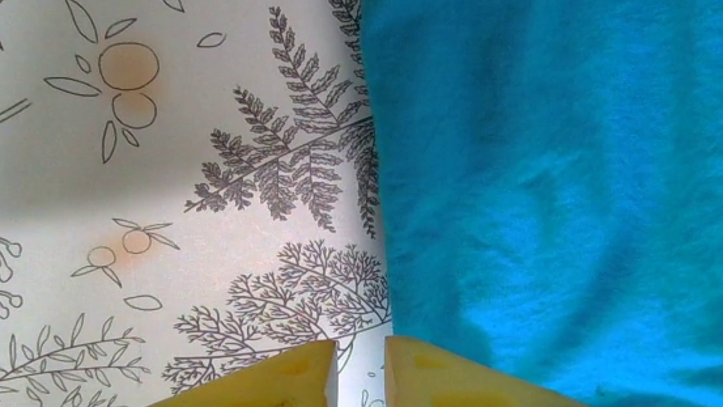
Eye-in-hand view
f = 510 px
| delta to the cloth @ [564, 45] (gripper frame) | right by 0.053 m, up by 0.045 m, forward by 0.064 m |
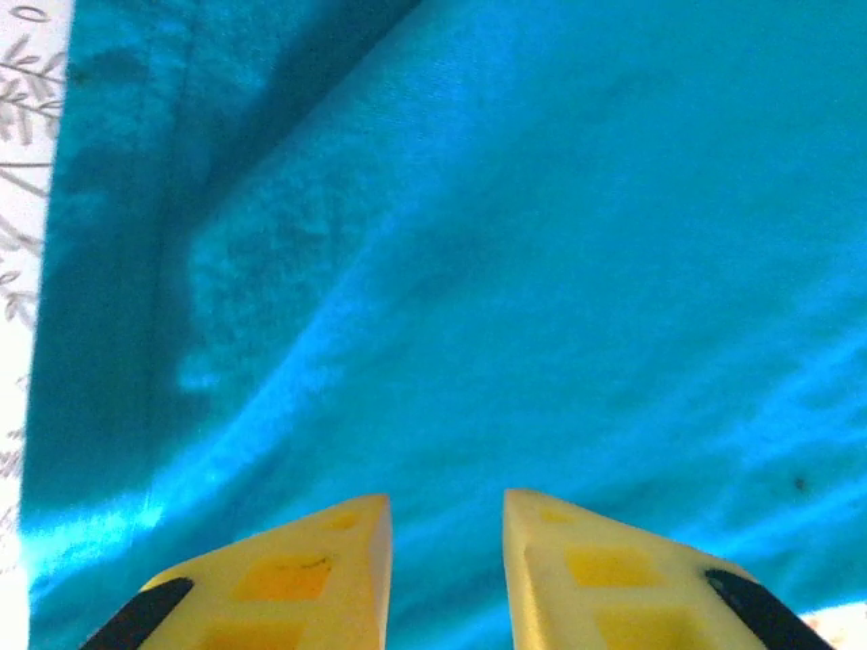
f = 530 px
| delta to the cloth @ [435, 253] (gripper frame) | left by 0.003 m, up by 0.031 m, forward by 0.054 m |
